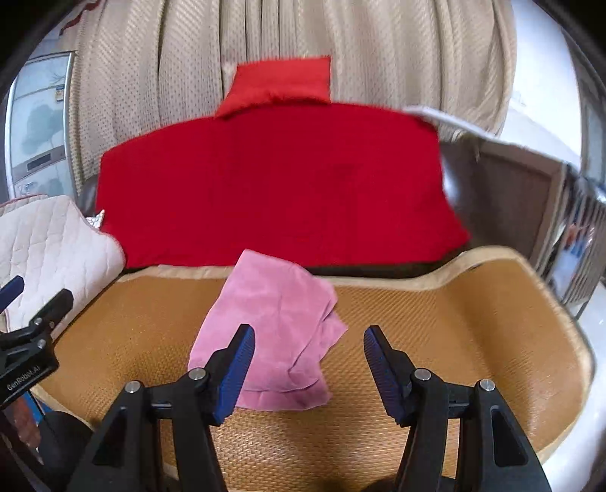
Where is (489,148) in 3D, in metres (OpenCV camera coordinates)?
(0.648, -0.406, 0.553)

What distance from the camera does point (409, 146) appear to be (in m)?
0.597

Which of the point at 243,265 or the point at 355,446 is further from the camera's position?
the point at 243,265

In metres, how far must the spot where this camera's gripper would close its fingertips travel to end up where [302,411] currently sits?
0.239

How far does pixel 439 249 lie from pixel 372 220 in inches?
8.62

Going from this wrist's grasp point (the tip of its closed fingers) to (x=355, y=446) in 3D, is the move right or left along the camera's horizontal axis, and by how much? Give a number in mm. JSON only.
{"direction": "right", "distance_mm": 66}

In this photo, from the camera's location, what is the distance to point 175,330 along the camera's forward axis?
1.319 ft

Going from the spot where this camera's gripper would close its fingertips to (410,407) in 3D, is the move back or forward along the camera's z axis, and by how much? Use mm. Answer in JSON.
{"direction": "back", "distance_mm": 69}

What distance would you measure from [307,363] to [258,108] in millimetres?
726

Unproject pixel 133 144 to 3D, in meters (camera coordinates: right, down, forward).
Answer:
(-0.719, -0.493, 0.667)

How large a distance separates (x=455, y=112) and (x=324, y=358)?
109.4 cm

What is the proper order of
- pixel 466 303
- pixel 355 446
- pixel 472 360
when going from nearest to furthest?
pixel 355 446 < pixel 472 360 < pixel 466 303

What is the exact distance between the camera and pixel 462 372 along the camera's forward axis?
12.07 inches

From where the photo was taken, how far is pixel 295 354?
0.339 metres

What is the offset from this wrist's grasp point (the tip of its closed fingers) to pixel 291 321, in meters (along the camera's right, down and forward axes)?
(-0.028, 0.063, 0.259)

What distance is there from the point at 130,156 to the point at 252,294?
84.2 centimetres

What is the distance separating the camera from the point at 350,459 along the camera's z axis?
0.222 meters

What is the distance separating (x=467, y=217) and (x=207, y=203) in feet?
2.691

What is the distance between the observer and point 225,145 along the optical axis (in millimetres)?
639

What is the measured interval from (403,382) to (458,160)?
852 millimetres

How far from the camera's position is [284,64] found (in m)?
0.658

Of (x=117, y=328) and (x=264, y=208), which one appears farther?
(x=264, y=208)

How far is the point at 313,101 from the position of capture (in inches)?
23.44

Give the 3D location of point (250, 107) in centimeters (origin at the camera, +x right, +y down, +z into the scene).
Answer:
(-18.1, -50.6, 61.6)

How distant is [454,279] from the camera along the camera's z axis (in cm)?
50.9

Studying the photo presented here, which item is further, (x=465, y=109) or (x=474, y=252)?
(x=465, y=109)

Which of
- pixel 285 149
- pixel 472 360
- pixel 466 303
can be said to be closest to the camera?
pixel 472 360
